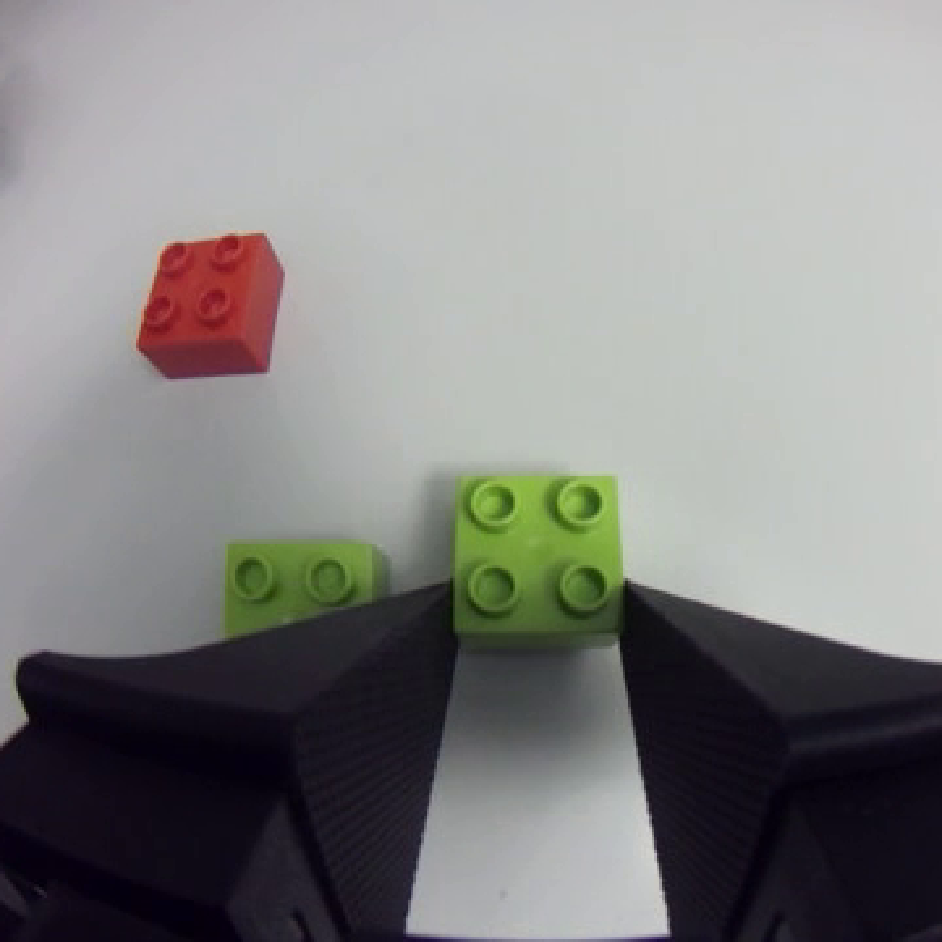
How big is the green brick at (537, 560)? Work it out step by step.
Real size ~ 3.2 cm
Edge pixels: (537, 477), (537, 645)
Apparent size = 645 - 477 = 168 px
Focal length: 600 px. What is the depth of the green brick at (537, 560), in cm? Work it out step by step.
Depth = focal length * real size / apparent size = 600 * 3.2 / 168 = 11.4 cm
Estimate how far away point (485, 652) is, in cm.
12.1
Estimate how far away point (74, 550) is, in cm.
11.8
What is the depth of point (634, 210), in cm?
16.4
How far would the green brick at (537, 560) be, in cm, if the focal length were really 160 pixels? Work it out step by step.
Depth = focal length * real size / apparent size = 160 * 3.2 / 168 = 3.0 cm
